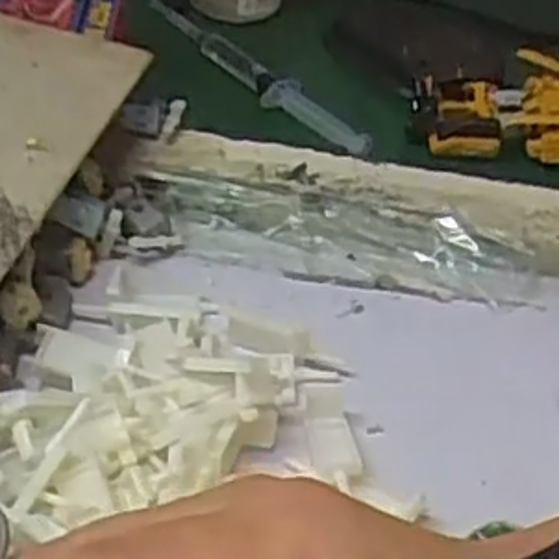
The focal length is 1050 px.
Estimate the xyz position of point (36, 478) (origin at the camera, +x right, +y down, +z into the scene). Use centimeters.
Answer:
(-8.6, 7.0, 37.5)

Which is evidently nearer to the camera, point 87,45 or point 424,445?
point 424,445

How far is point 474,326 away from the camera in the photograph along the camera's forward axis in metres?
0.48

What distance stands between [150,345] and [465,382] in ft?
0.45

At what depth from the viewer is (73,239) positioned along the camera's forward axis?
48.9cm

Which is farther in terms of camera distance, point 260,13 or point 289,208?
point 260,13

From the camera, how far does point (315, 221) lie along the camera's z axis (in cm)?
52.2

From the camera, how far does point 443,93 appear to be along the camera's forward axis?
0.59 metres

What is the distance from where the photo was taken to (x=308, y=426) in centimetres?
43.1

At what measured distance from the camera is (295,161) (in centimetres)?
55.2

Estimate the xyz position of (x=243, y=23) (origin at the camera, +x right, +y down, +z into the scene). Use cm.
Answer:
(-2.3, -16.9, 69.8)

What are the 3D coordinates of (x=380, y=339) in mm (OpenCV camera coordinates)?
(46, 27, 476)

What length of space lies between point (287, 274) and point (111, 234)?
0.09 meters

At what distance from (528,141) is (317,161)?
122 millimetres

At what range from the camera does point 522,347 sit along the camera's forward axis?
1.558ft

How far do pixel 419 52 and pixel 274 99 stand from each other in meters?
0.11

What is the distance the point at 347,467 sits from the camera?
0.41 metres

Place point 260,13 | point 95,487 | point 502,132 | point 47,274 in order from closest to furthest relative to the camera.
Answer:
point 95,487
point 47,274
point 502,132
point 260,13

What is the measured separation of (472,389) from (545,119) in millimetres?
192

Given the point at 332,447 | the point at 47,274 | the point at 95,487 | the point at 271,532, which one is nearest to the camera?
the point at 271,532

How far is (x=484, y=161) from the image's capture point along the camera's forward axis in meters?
0.57

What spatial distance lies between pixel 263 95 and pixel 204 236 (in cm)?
12.7

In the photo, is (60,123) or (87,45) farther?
(87,45)
